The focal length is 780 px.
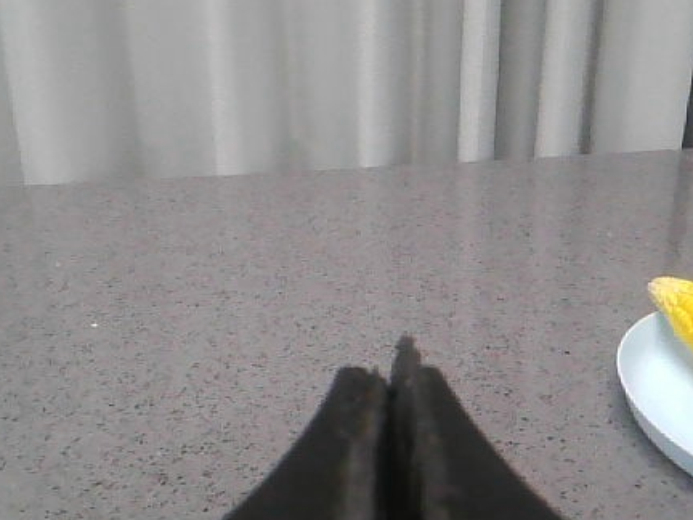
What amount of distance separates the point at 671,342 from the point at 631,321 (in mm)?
43

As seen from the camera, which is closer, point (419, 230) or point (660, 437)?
point (660, 437)

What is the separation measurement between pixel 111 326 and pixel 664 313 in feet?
1.081

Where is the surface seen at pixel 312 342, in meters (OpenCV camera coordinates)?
(-0.020, 0.049, 0.470)

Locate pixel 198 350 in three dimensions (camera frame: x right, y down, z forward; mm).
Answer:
(-86, 53, 467)

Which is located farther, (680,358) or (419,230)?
(419,230)

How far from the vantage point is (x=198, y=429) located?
399 millimetres

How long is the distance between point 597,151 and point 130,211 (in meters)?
0.473

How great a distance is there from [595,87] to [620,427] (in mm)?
501

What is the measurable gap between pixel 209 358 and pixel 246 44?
0.362 meters

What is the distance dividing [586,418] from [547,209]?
0.290 m

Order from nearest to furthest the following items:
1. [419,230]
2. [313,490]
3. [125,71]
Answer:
1. [313,490]
2. [419,230]
3. [125,71]

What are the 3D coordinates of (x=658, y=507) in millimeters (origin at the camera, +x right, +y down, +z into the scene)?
(134, 106, 335)

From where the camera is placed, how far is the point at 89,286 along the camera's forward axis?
549 mm

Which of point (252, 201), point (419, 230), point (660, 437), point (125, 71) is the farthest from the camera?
point (125, 71)

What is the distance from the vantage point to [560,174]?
2.414 ft

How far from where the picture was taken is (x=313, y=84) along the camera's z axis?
29.96 inches

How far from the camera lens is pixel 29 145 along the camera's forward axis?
2.406 ft

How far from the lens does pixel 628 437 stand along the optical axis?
37.9 cm

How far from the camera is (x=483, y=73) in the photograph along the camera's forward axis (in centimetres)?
74.4

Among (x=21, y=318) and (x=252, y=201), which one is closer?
(x=21, y=318)

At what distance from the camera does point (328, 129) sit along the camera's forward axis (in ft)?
2.540

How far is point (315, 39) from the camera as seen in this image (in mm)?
742
